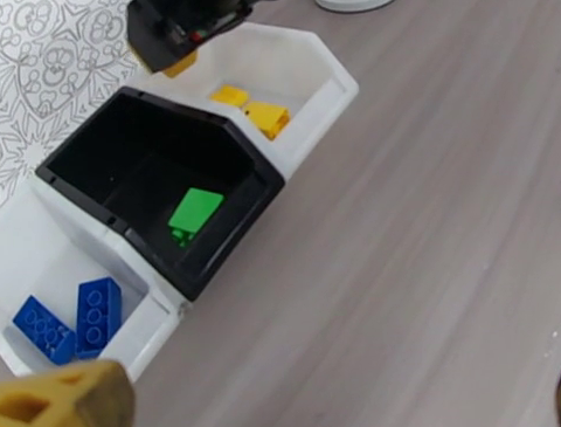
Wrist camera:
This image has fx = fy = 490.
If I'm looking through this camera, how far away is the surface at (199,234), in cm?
roughly 34.4cm
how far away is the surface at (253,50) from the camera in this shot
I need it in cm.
roughly 46.4cm
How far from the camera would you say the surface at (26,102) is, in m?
roughly 0.501m
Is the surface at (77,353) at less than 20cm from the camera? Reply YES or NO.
NO
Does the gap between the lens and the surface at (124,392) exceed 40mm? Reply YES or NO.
YES
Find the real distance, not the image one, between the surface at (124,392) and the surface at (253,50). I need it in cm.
roughly 41.8cm
